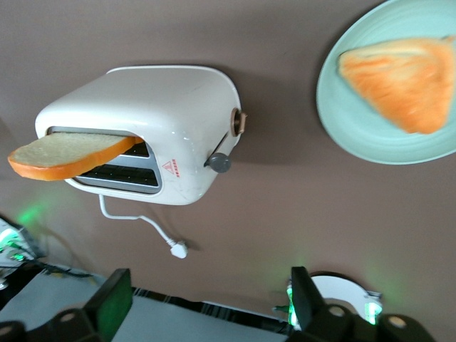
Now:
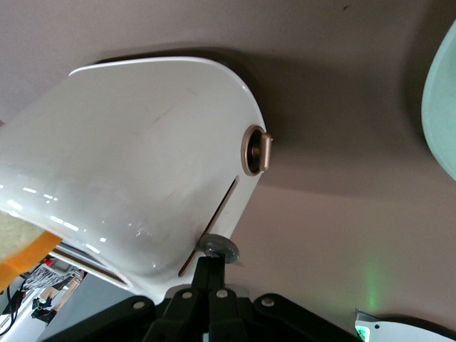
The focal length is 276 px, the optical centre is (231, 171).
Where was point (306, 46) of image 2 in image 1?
[265, 69]
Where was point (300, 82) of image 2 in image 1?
[261, 88]
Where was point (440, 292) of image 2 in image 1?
[339, 240]
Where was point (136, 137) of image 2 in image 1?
[184, 95]
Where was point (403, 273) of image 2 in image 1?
[318, 227]
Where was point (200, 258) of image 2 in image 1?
on the gripper
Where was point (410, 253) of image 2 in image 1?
[320, 208]
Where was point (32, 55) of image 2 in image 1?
[70, 56]
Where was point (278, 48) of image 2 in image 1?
[251, 68]
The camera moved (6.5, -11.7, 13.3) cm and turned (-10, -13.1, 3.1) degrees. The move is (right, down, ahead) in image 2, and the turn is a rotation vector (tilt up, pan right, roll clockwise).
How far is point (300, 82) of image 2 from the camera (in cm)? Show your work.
Match in image 1: (261, 88)
Lens distortion: small
With the camera's turn undone = (261, 88) rotated by (10, 13.1, -3.1) degrees = (326, 22)
Shift in y = 22 − 82 = -60 px
Pixels from centre = 22 − 171 = -149 px
Depth = (focal length × move down − pixels from centre × move ahead) / shift = (276 × (-11.7) − (-149) × 13.3) / (-60) = (-3229.2 − (-1981.7)) / (-60) = -1247.5 / (-60) = 20.8 cm
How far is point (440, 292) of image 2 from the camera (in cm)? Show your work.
Match in image 1: (339, 240)
Lens distortion: small
With the camera's turn undone = (339, 240) rotated by (10, 13.1, -3.1) degrees = (419, 188)
Shift in y = 188 − 292 = -104 px
Pixels from centre = 188 − 171 = 17 px
Depth = (focal length × move down − pixels from centre × move ahead) / shift = (276 × (-11.7) − 17 × 13.3) / (-104) = (-3229.2 − 226.1) / (-104) = -3455.3 / (-104) = 33.2 cm
